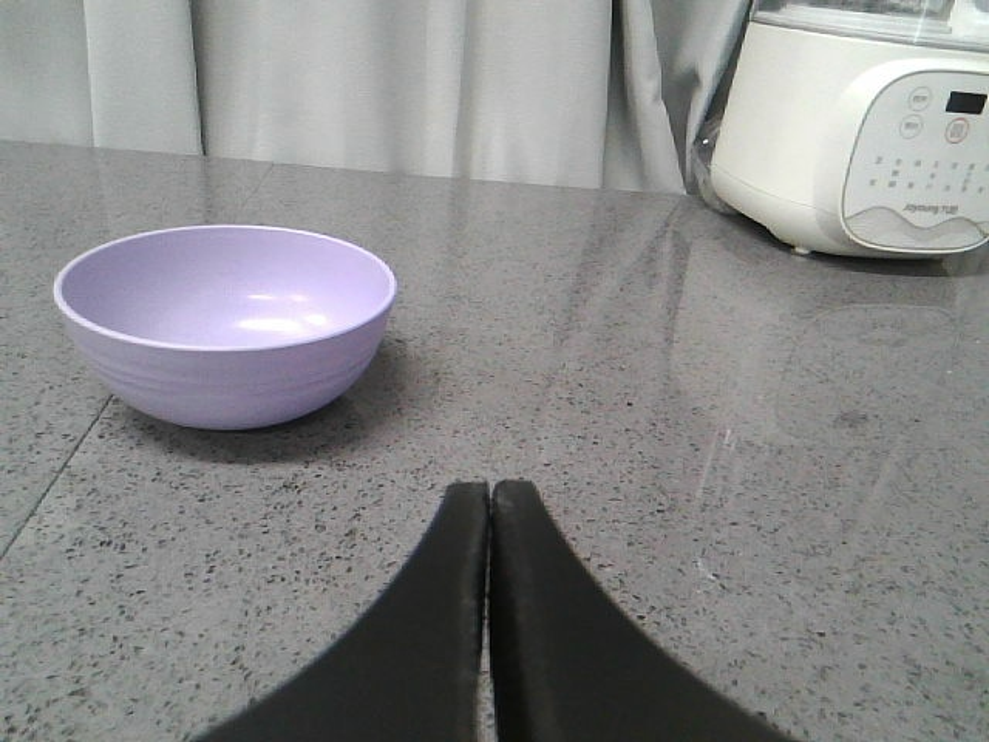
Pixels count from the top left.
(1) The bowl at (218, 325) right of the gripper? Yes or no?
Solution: No.
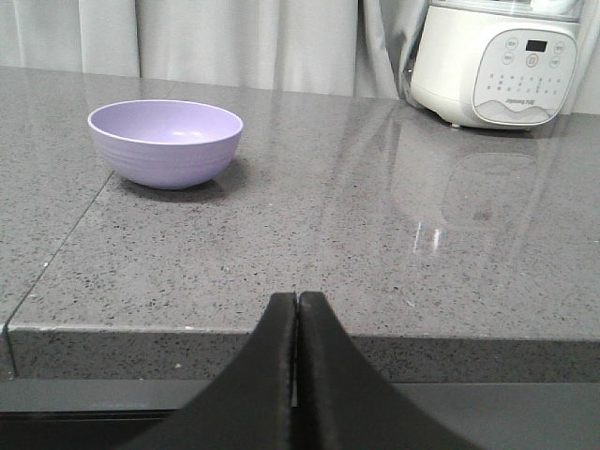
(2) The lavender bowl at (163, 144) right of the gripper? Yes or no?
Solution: No.
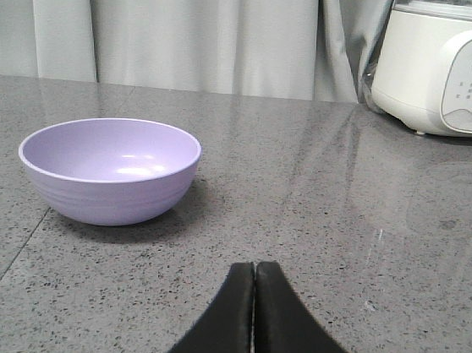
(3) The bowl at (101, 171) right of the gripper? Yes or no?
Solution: No.
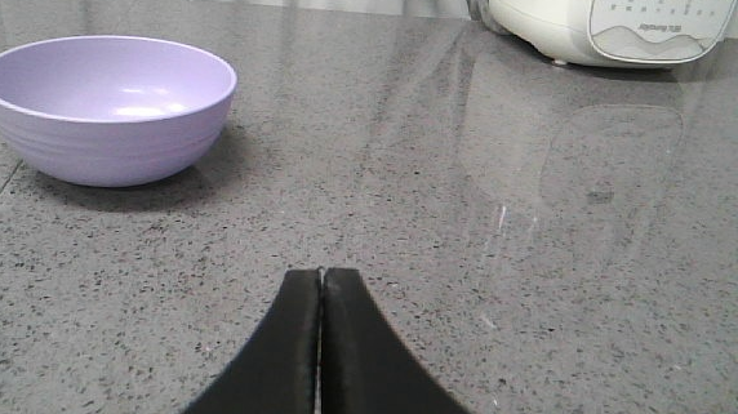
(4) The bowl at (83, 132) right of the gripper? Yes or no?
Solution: No.
